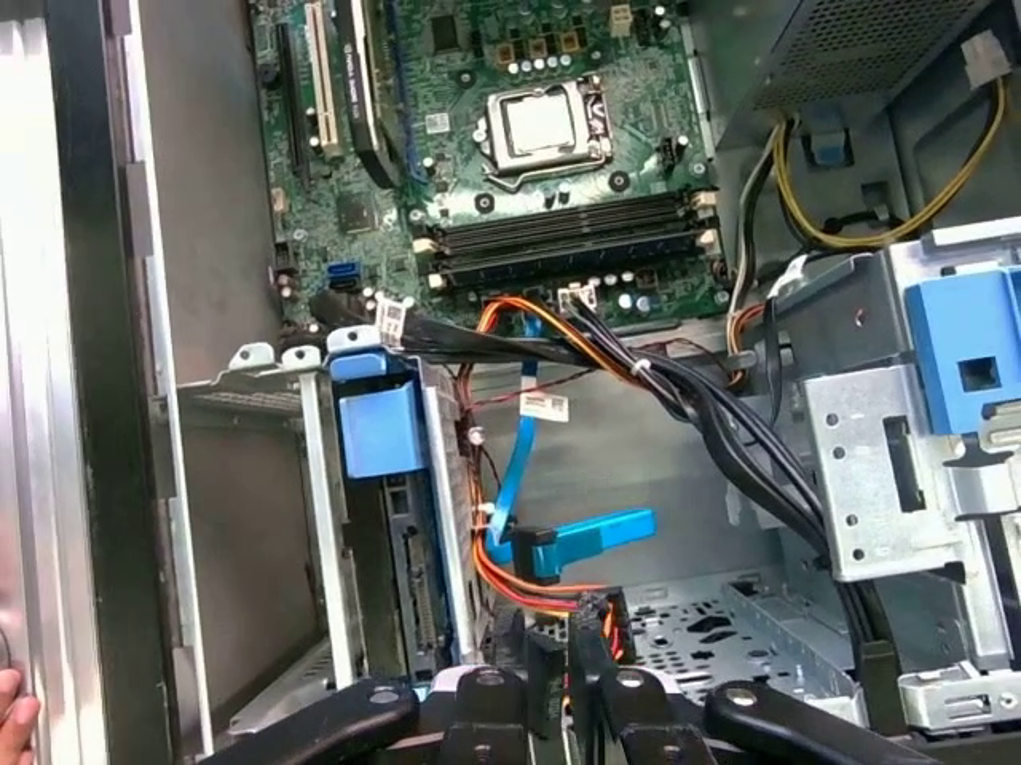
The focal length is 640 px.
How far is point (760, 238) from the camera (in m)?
0.345
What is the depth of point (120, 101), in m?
0.201
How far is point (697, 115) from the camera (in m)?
0.348
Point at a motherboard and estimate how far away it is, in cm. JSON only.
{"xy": [469, 152], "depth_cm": 35.3}
